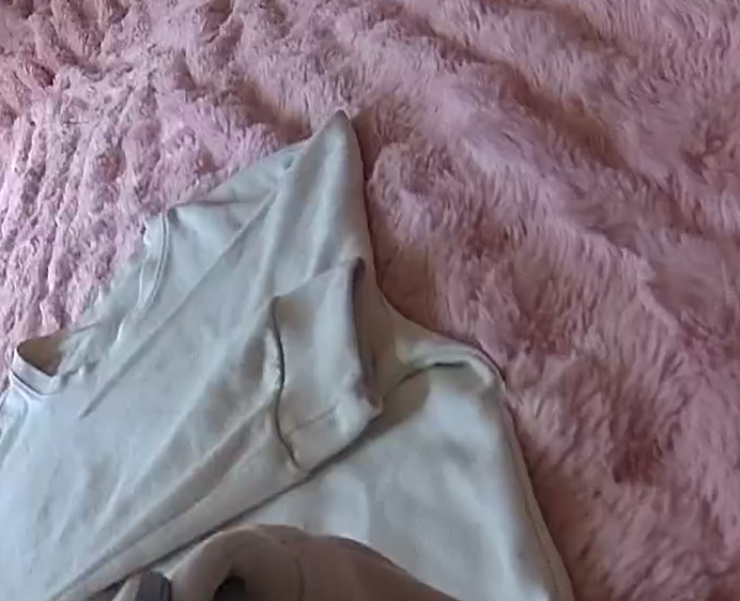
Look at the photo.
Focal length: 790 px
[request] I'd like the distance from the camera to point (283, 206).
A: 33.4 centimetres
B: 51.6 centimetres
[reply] B
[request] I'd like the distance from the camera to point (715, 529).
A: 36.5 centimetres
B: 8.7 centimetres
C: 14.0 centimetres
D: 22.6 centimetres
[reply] D
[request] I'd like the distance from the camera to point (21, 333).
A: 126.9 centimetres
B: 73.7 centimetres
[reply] B
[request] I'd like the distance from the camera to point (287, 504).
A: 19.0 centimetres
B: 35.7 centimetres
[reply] B
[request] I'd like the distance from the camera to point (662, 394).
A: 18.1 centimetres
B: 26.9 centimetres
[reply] B
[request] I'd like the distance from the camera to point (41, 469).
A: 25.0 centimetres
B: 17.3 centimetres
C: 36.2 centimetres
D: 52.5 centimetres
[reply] D
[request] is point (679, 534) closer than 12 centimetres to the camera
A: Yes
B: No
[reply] B
